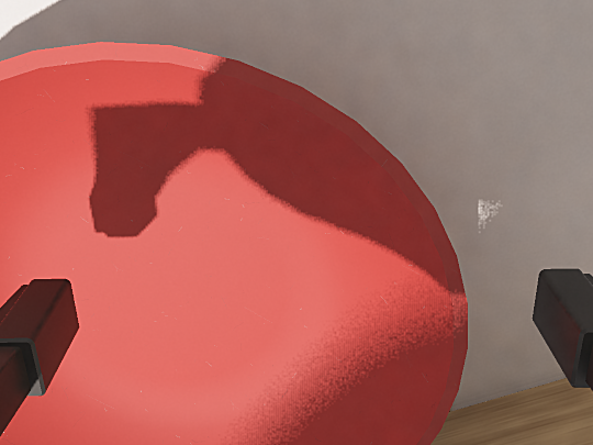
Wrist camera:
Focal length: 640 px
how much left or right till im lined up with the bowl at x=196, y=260 2.6 centimeters to the left
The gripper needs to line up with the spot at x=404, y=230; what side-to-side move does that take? 2.1 centimeters to the right
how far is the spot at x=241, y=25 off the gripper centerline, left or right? 1.3 centimeters to the left
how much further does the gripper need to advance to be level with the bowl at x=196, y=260 2.8 centimeters
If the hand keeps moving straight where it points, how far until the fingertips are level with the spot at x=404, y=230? 1.0 centimeters
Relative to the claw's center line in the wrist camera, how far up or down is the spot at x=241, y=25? 4.8 centimeters up
